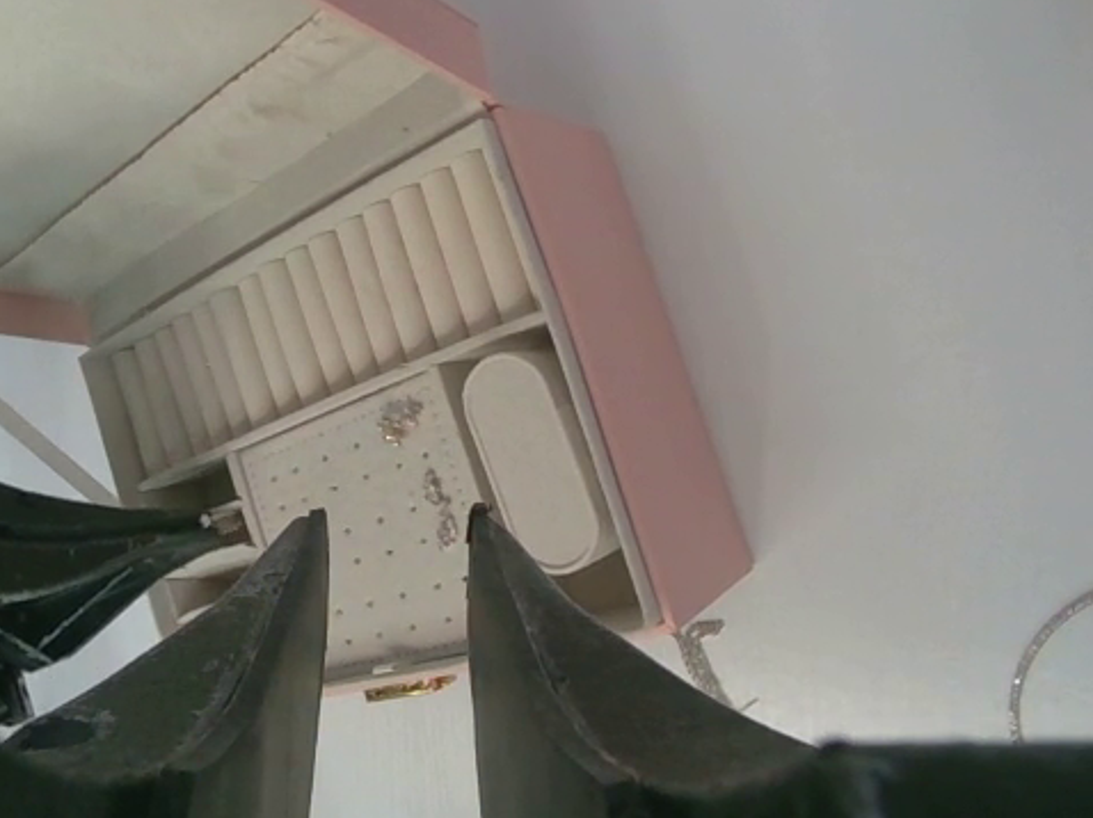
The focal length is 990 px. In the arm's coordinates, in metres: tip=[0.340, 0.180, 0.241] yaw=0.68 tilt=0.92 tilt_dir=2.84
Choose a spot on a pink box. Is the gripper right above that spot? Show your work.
Pink box: pixel (110, 110)
Spot straight below the gripper: (805, 376)
Error right in the image ≈ -0.173 m
Error up in the image ≈ 0.085 m
Image right, in the arm's axes = (cos(yaw), sin(yaw)) = (cos(0.68), sin(0.68)) = (0.778, 0.629)
Image up, in the arm's axes = (-sin(yaw), cos(yaw)) = (-0.629, 0.778)
Move = error right × image right + error up × image up = -0.173 × (0.778, 0.629) + 0.085 × (-0.629, 0.778) = (-0.188, -0.043) m
Target = tip + move = (0.340, 0.180) + (-0.188, -0.043) = (0.152, 0.137) m
Length of the move = √((-0.188)² + (-0.043)²) = 0.193 m
Lined up (within 0.02 m)? 0.193 ≥ 0.02, so no
